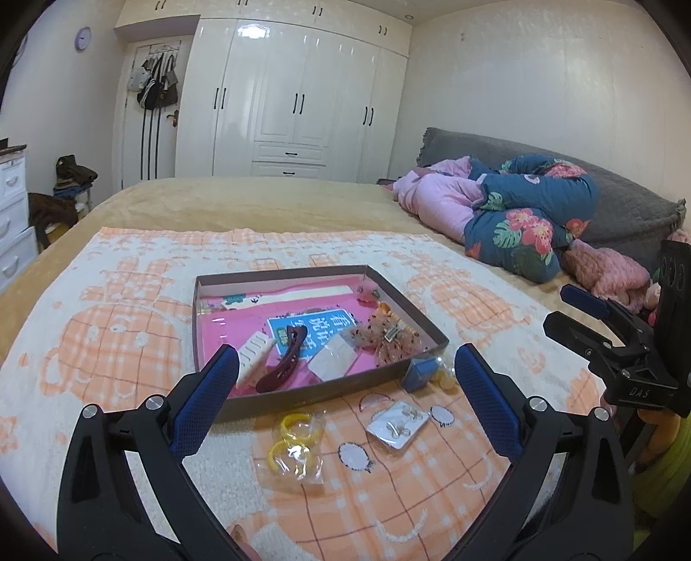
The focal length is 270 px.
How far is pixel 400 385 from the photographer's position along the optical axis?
296 millimetres

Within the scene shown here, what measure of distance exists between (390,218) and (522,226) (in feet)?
1.79

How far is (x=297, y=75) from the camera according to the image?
2.08 m

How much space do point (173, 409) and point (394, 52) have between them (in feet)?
11.39

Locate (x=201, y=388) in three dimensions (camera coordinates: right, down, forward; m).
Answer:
(-0.049, 0.039, 0.075)

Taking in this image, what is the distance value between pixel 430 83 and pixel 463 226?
2274mm

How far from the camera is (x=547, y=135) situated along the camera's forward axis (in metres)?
1.24

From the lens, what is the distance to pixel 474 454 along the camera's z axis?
20.1cm

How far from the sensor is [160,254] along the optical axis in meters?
0.46

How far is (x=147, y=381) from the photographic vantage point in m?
0.21

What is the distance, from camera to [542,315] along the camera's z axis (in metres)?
0.49

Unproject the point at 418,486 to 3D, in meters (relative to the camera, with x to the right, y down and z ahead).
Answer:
(0.064, 0.185, 0.172)

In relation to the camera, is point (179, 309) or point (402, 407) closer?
point (402, 407)

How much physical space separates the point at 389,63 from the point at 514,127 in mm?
1739

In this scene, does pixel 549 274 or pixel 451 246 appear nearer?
pixel 549 274

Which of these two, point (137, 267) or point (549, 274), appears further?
point (549, 274)

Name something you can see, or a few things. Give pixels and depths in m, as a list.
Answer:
- earring card (397, 425): 0.226 m
- shallow brown tray (203, 285): 0.364 m
- small blue box (421, 371): 0.272 m
- white comb (255, 352): 0.254 m
- orange bow (389, 339): 0.328 m
- dark red hair clip (283, 363): 0.260 m

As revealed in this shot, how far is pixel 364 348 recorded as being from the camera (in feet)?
1.12
